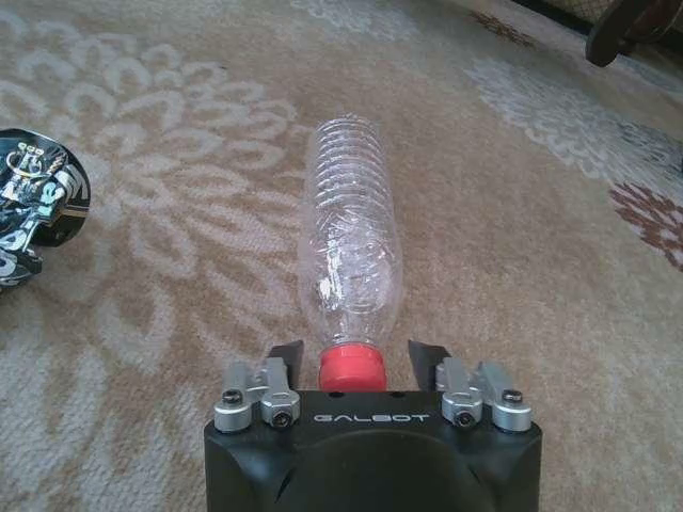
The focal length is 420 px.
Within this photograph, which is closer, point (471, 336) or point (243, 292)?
point (243, 292)

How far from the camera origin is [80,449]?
169 millimetres

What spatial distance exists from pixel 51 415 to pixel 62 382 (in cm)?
1.5

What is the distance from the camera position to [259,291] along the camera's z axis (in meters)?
0.253

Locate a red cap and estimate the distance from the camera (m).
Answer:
[351, 369], 0.186 m

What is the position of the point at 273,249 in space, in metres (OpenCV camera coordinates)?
(-0.042, -0.006, 0.281)

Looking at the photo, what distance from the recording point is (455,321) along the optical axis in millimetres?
292

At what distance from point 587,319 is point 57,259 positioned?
1.256 ft

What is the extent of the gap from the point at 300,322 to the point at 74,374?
0.115 m

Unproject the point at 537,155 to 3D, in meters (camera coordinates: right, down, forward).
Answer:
(0.271, -0.140, 0.560)

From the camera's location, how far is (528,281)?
354 mm

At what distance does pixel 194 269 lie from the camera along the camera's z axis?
0.248 m

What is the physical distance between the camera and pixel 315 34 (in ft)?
1.938

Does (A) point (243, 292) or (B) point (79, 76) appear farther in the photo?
(B) point (79, 76)

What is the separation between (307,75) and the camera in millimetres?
489

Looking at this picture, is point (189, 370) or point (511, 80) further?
point (511, 80)

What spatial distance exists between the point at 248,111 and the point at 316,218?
19.2 centimetres

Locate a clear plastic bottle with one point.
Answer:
(351, 245)

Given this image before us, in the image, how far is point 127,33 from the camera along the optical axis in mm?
415
